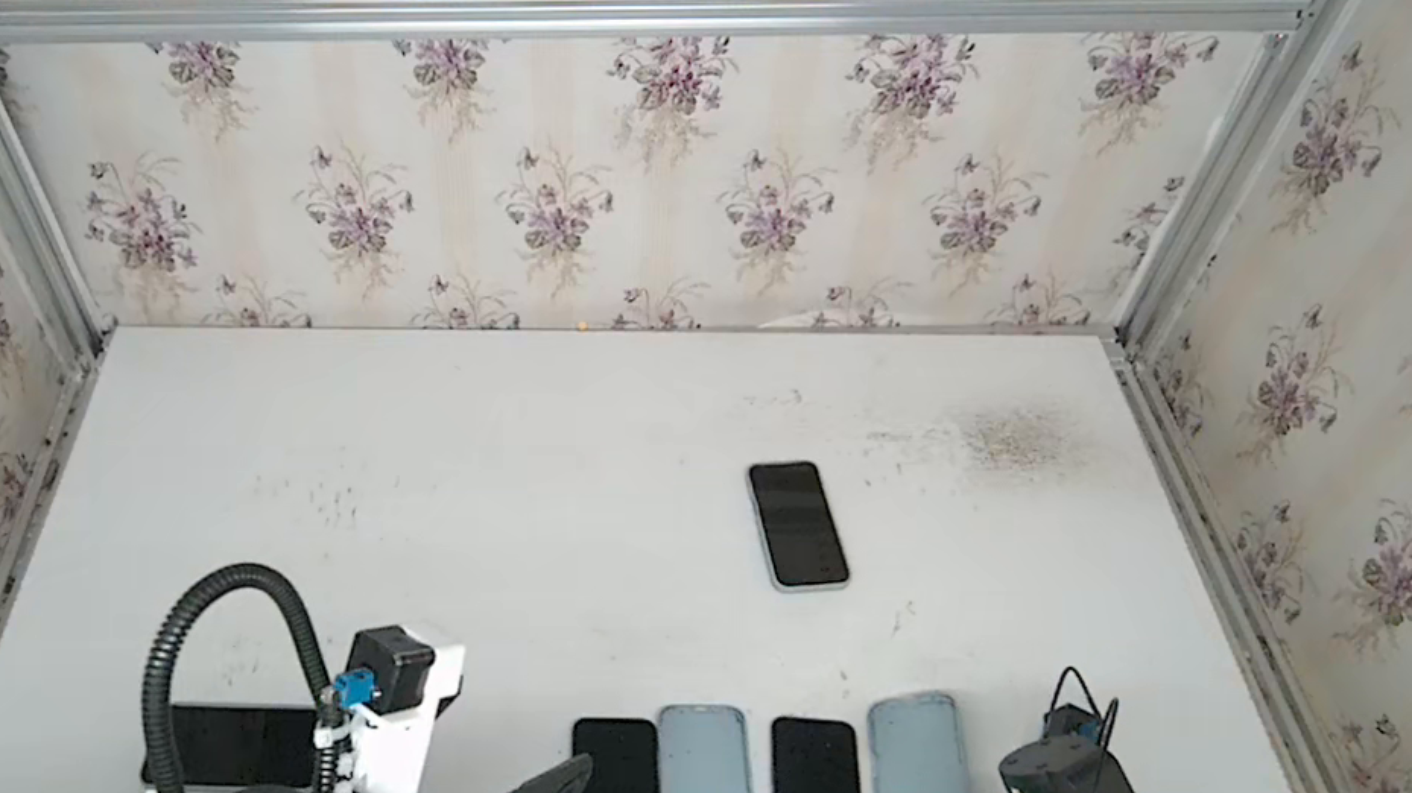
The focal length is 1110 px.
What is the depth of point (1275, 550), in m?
1.08
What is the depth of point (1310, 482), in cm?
103.0
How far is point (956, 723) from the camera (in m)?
0.94
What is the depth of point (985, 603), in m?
1.02
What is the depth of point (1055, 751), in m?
0.67
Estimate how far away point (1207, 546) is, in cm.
109.2
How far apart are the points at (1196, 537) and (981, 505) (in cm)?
21.5
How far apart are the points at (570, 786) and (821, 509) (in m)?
0.58
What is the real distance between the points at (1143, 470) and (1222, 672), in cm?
22.7
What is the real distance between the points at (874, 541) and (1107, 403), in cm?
34.7
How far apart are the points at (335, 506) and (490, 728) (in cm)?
28.5
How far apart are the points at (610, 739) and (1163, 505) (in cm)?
61.5
